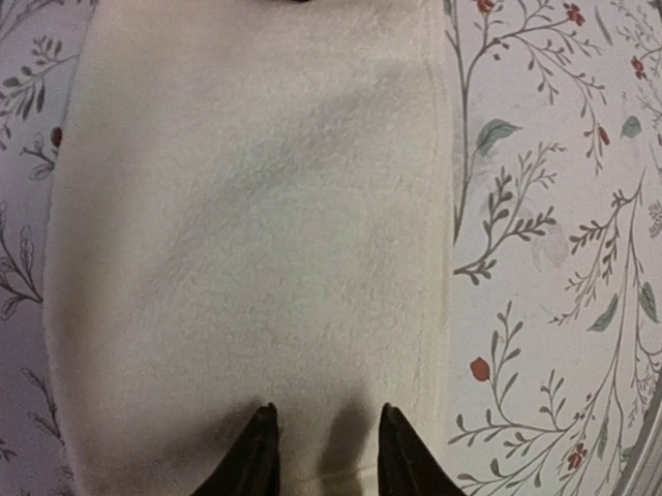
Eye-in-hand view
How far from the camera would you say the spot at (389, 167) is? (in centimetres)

11.0 centimetres

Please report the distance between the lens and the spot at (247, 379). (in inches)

3.8 inches

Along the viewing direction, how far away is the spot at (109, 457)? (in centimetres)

9.3 centimetres

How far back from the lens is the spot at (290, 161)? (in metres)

0.102 metres

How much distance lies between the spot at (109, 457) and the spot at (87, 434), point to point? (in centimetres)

1.2 centimetres

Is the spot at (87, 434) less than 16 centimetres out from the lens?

yes

